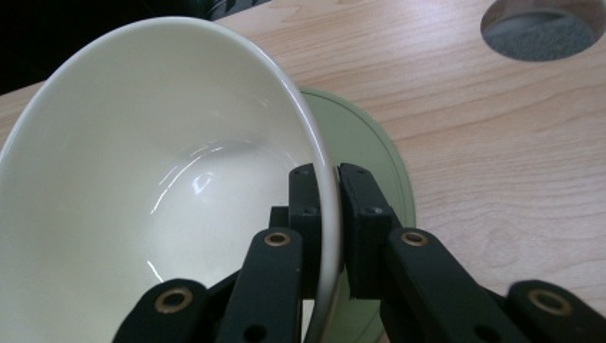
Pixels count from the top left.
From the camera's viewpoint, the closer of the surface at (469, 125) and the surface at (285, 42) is the surface at (469, 125).
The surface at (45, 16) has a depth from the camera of 870 millimetres.
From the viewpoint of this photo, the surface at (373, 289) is 74 millimetres away.
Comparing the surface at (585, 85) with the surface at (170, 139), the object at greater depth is the surface at (170, 139).
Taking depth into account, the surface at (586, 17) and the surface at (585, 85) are 37 millimetres apart.
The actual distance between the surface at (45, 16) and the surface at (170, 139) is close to 1052 millimetres.
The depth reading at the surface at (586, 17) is 139 millimetres.
